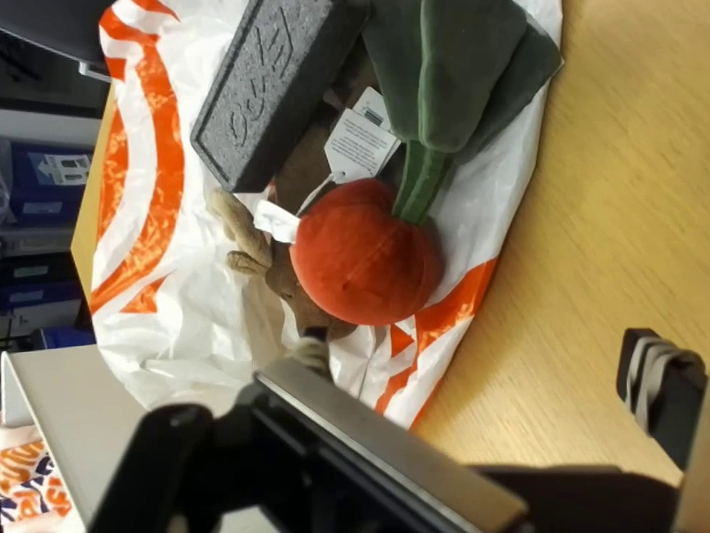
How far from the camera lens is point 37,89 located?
4322mm

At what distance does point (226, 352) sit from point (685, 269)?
0.260 meters

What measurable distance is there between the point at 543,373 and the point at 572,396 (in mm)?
19

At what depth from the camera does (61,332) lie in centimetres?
444.5

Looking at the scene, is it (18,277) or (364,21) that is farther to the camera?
(18,277)

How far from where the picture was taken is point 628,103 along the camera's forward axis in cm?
24.5

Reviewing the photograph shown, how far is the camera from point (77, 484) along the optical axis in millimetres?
453

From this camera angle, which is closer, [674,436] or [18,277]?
[674,436]

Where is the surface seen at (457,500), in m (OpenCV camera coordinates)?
(0.014, 0.032, 0.074)

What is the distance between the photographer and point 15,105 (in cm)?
369.5

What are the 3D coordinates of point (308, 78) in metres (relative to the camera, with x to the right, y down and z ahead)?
(-0.023, -0.094, 0.273)

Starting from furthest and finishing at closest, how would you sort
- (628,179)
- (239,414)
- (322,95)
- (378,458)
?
(322,95)
(628,179)
(239,414)
(378,458)

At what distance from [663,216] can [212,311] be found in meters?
0.261

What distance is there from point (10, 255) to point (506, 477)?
4.613 metres

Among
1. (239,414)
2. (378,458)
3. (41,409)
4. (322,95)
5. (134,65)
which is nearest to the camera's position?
(378,458)

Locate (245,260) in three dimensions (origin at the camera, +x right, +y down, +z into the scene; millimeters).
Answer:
(-67, -4, 333)

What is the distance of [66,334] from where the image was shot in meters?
4.417

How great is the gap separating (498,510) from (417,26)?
0.241m

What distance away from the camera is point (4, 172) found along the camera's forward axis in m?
3.628

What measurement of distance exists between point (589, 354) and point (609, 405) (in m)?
0.026

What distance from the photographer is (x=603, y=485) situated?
0.290 ft

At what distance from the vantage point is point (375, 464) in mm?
84

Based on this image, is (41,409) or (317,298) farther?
(41,409)
